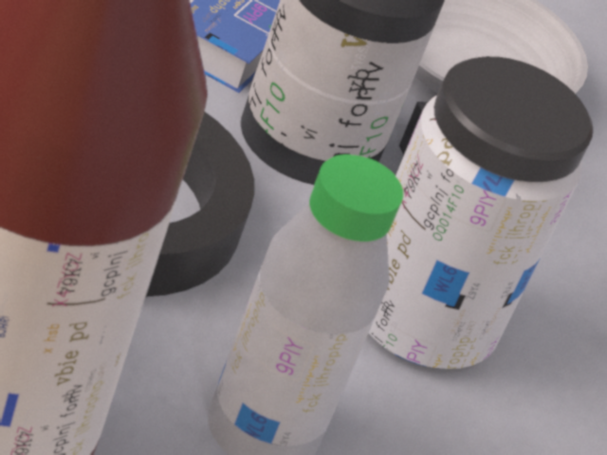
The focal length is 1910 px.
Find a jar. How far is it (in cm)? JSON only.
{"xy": [477, 208], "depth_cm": 72.0}
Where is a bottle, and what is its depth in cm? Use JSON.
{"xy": [308, 314], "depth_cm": 66.3}
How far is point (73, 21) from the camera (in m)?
0.518
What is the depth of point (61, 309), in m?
0.570
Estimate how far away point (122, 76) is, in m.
0.525
